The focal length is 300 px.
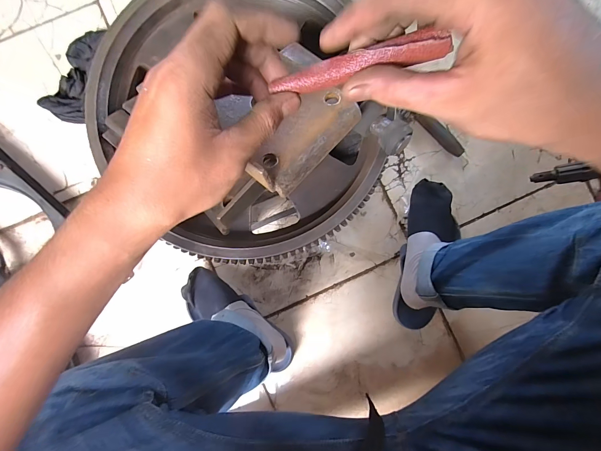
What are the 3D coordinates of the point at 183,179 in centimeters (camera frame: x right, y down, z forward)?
(-6.1, -2.4, 15.4)

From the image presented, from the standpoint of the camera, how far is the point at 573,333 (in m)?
0.266

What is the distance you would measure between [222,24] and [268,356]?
0.467m

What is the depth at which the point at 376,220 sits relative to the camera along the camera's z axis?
645mm

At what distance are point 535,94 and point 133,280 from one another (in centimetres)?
71.3

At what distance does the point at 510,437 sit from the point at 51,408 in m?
0.397

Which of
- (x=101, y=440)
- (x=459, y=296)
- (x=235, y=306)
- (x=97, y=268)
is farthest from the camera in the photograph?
(x=235, y=306)

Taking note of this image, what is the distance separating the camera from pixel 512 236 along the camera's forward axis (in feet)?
1.223

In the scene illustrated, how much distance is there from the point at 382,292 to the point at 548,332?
363 mm

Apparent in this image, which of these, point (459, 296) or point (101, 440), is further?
point (459, 296)

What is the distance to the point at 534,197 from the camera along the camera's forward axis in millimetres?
638

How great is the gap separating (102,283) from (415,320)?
1.881 feet

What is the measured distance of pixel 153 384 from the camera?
10.30 inches

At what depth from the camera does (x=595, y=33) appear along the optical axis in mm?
124

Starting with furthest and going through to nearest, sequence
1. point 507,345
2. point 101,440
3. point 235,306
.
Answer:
point 235,306, point 507,345, point 101,440

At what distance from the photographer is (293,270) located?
64.0 cm

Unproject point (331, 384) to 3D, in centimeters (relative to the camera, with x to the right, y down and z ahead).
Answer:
(6.6, 33.5, 62.9)

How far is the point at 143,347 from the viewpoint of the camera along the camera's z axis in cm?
33.8

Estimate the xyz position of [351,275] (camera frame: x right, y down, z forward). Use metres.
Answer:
(0.109, 0.107, 0.635)

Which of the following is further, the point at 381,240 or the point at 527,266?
the point at 381,240

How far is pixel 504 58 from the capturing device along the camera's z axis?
0.125 m

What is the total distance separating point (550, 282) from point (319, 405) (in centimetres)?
49.7

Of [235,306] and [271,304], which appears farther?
[271,304]
